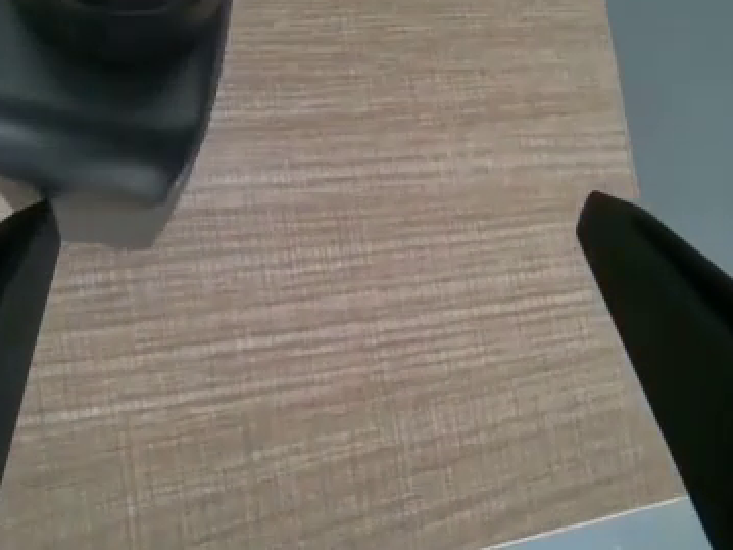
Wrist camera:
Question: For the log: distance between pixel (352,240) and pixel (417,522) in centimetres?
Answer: approx 9.4 cm

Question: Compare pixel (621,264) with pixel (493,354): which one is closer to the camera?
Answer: Pixel (621,264) is in front.

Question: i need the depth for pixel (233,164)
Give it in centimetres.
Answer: Estimated at 21.0 cm.

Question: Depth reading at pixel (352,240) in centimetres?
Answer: Somewhere near 22.4 cm.

